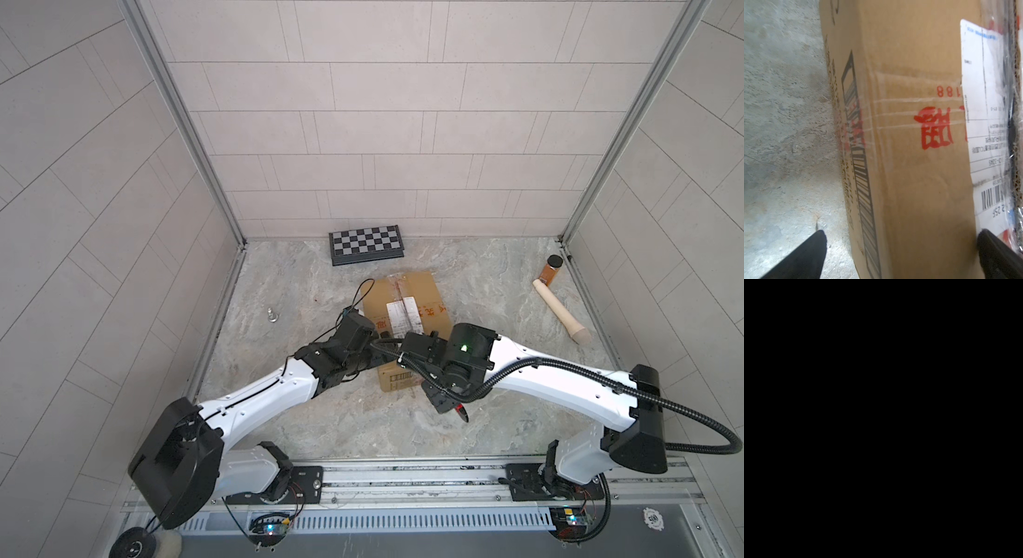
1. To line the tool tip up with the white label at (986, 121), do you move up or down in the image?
Up.
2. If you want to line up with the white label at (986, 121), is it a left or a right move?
Right.
